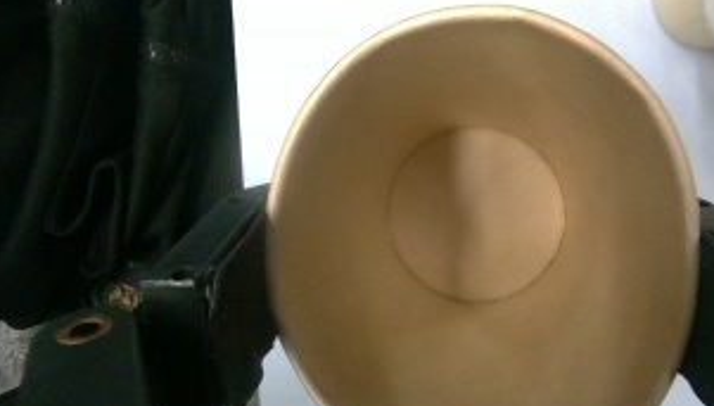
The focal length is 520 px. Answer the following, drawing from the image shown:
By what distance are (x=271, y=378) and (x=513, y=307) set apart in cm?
19.2

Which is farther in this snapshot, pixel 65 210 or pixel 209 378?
pixel 65 210

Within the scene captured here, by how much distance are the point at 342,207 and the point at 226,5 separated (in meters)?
0.23

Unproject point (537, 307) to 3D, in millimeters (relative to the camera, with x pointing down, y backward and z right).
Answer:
(26, -124, 45)

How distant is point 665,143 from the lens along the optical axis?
6.9 cm

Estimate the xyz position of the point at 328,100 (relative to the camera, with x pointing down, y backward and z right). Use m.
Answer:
(-0.015, -0.078, -0.004)

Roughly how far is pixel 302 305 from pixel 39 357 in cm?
3.4

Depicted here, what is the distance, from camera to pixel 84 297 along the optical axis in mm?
351

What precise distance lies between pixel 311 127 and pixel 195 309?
0.101 ft

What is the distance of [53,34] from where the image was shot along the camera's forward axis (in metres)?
0.26

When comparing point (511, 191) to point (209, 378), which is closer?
point (209, 378)

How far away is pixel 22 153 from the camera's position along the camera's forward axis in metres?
0.27

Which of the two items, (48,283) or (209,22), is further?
(48,283)

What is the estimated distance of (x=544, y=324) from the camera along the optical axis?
0.11 m

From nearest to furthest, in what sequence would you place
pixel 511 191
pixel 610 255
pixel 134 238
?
pixel 610 255
pixel 511 191
pixel 134 238

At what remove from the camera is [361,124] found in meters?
0.09

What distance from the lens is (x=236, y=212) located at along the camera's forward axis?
0.08 metres

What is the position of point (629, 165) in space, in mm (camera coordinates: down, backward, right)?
(-6, -80, 45)

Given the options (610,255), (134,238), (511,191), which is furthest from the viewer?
(134,238)

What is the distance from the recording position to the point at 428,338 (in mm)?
116

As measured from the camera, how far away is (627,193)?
85mm

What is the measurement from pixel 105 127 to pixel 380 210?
20.3 cm

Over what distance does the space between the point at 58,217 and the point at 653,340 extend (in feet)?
0.95
